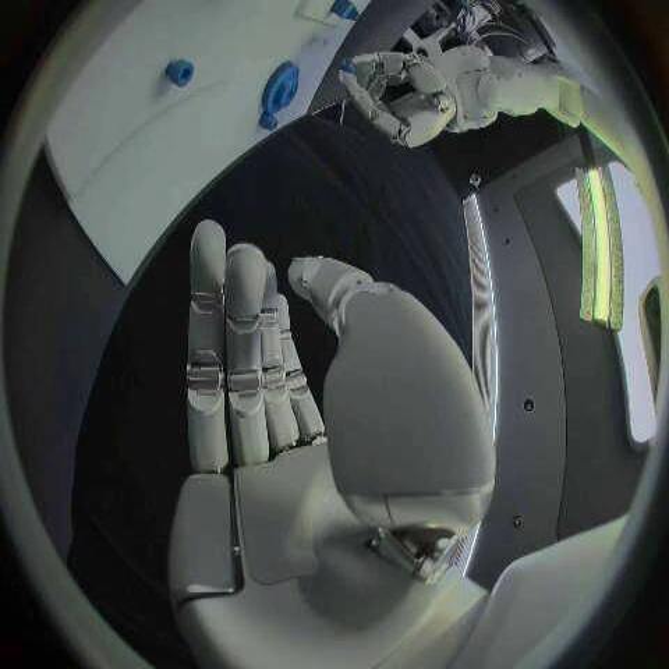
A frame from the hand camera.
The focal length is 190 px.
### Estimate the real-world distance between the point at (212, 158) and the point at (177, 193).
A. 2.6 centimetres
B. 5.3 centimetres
B

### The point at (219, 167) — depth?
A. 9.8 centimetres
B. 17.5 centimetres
B

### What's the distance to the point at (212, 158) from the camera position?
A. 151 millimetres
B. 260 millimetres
A

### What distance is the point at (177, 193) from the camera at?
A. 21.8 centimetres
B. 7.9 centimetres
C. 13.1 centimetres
C

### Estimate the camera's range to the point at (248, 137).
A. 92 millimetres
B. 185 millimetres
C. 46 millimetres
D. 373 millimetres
B

